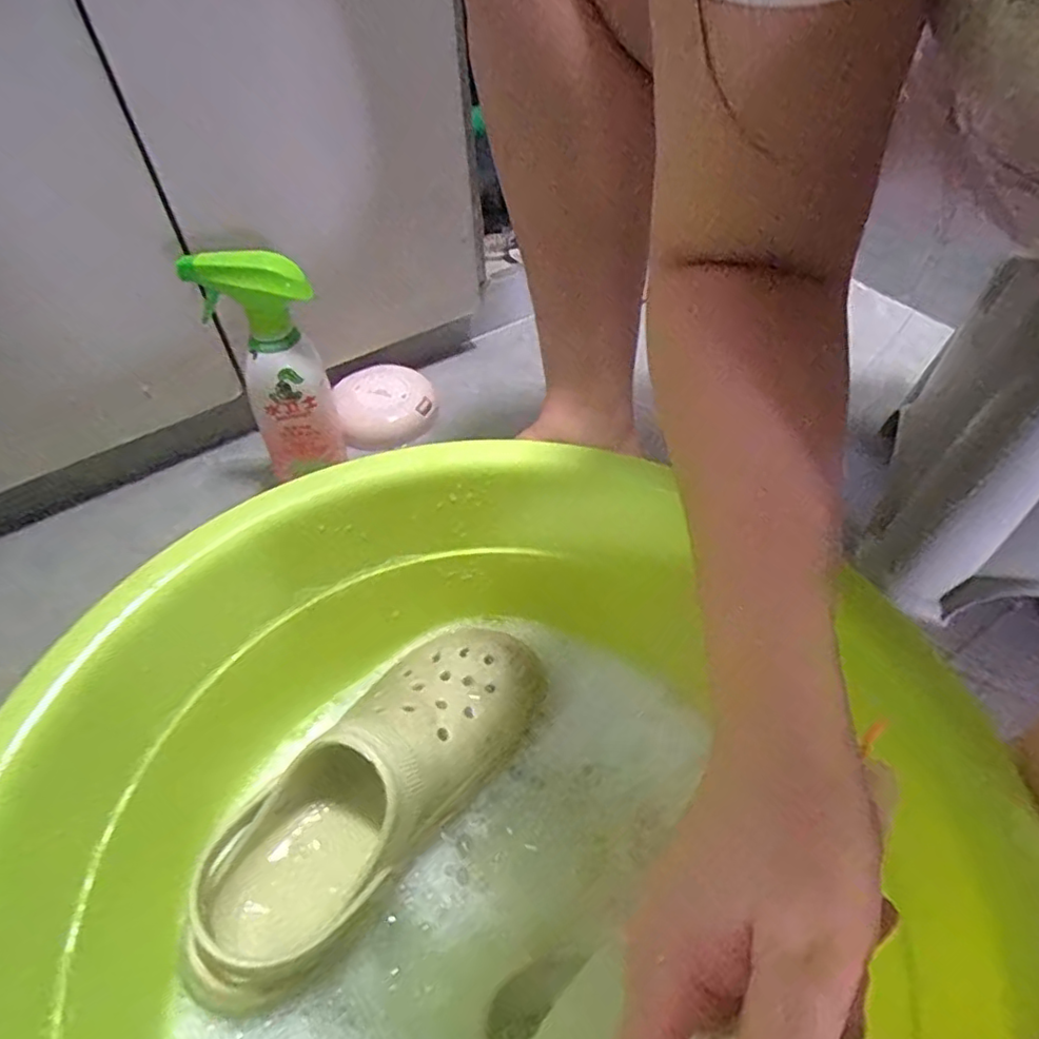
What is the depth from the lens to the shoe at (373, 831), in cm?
40.2
